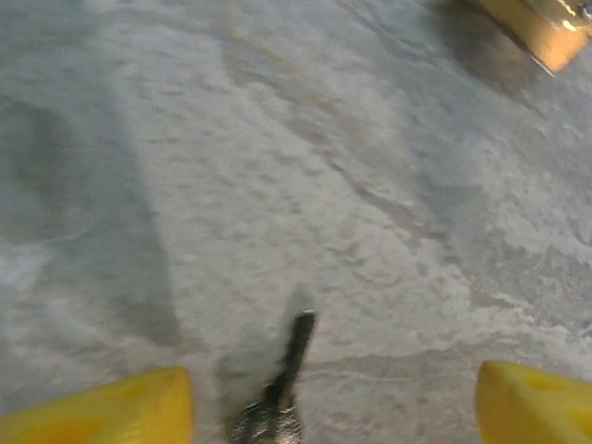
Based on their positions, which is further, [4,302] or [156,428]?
[4,302]

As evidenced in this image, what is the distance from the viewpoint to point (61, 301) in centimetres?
10.0

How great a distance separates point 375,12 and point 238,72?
0.103ft

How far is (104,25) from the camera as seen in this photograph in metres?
0.096

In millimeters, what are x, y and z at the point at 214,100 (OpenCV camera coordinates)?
(-17, -25, 98)

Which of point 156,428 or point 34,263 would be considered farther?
point 34,263

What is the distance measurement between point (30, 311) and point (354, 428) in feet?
0.236

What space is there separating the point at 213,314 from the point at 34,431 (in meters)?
0.037

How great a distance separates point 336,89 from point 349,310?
0.047 metres

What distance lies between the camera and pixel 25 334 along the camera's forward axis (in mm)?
101

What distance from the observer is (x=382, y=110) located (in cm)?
9.8

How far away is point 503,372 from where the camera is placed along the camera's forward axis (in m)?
0.082

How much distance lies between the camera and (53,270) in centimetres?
10.0

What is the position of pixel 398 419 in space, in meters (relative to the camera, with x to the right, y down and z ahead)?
(0.023, 0.043, 0.103)

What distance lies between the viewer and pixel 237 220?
0.100 meters

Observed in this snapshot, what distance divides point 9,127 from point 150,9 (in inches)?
1.45

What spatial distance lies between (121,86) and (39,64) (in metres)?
0.016

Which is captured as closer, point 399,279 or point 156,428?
point 156,428

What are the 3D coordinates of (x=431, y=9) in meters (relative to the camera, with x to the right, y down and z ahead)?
(0.029, -0.045, 0.097)

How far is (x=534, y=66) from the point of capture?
0.321ft

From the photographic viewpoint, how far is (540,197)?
0.100m
